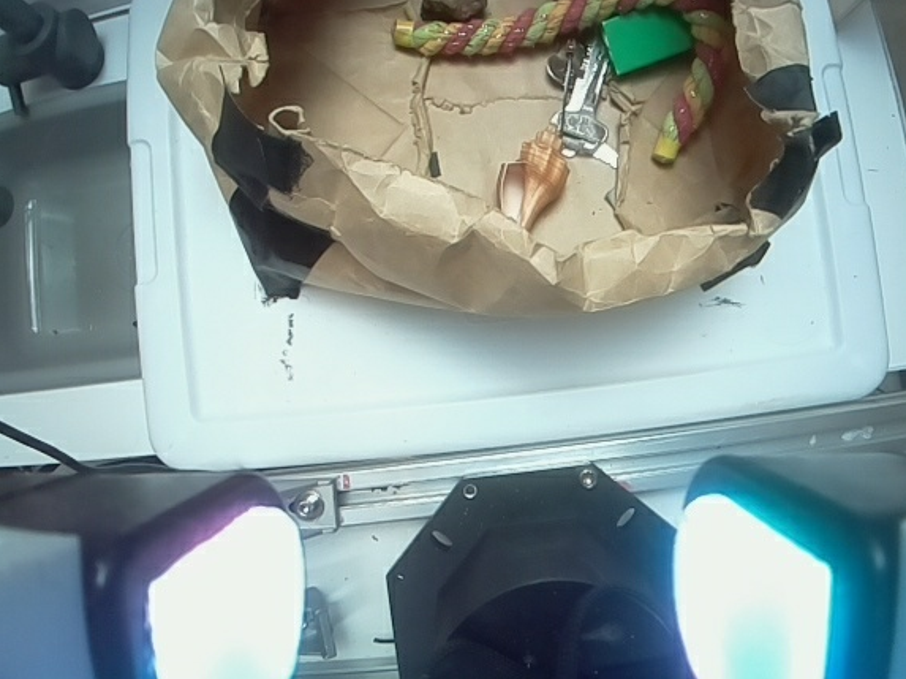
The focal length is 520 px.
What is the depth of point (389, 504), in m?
0.290
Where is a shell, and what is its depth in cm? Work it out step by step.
Location: (533, 184)
Opposite edges: (517, 161), (558, 198)
Size in pixels = √((558 − 517)² + (198 − 161)²) = 55 px
Physical size ≈ 2.9 cm
Depth = focal length × physical size / size in pixels = 520 × 2.9 / 55 = 27.4 cm
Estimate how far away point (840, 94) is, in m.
0.285
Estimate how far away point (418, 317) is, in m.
0.290
